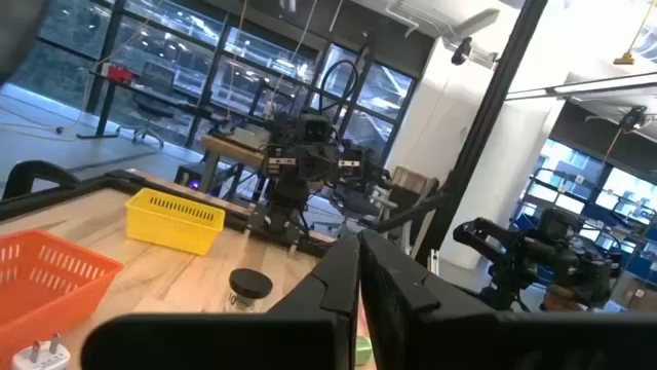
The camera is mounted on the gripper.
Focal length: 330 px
Work out how far the gripper fingertips are from the orange basket located at (55,275). (in inches) Format: JSON
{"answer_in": 15.8}
How far apart are the jaw tips and the white plug located at (33,355)? (in inches) Format: JSON
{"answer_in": 11.3}
